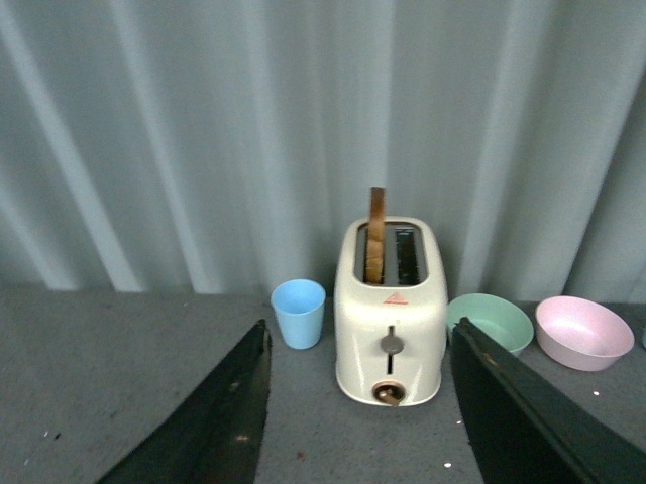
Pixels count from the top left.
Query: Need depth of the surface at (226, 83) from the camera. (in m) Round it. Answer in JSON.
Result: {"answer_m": 0.52}
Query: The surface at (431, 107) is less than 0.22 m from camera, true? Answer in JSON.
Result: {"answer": false}
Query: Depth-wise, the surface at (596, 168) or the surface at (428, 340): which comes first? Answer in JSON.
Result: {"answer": "surface at (428, 340)"}
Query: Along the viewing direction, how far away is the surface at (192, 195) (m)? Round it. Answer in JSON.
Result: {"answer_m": 0.61}
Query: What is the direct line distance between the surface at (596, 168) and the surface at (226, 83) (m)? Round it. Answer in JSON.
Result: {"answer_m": 0.48}
